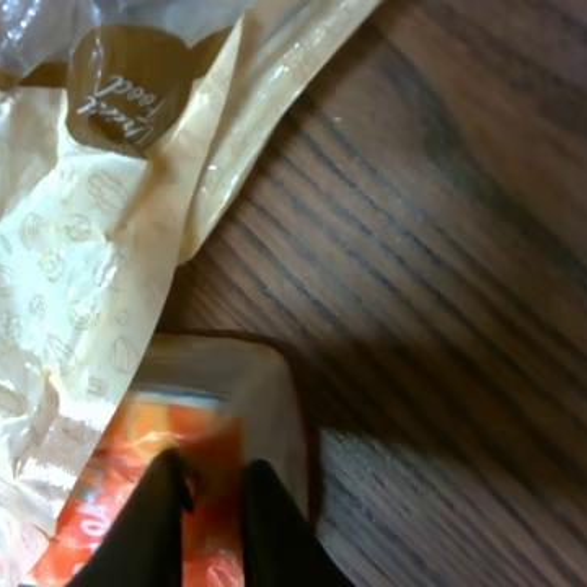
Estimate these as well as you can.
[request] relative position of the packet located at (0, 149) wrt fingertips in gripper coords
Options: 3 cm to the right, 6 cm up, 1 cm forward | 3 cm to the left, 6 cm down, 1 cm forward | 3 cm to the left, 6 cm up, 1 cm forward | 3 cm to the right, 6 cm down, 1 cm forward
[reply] 3 cm to the left, 6 cm up, 1 cm forward
